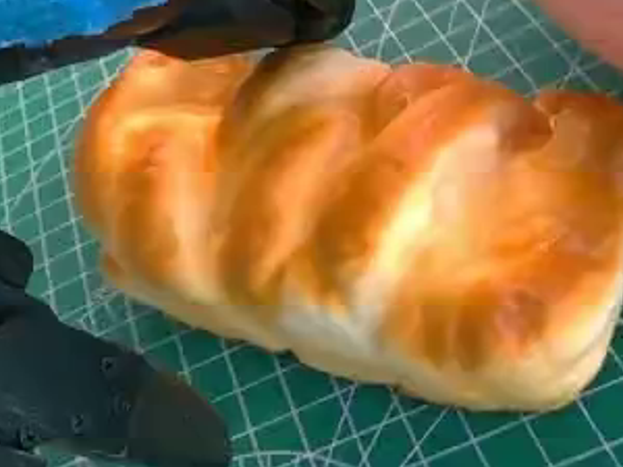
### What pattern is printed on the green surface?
A grid of pale lines

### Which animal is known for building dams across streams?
The beaver is known for building dams across streams.

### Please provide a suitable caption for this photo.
A golden-brown loaf of bread rests on a green cutting mat between dark gripper fingers.

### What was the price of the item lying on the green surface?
The price cannot be determined from the photo.

### Taking depth into account, what's the distance between the spot at pixel <320, 345> and the spot at pixel <437, 32>? Round it. Write numbers in words.
Ten centimetres.

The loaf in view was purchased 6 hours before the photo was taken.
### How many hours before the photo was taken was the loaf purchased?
The loaf was purchased 6 hours before the photo was taken.

### Depth of the glazed loaf seen at <368, 218> from the viewer? Round it. Write numbers in words.
Fourteen centimetres.

### Estimate the distance that separates the spot at pixel <59, 158> and the glazed loaf seen at <368, 218>. Round it. Write numbers in words.
Twelve centimetres.

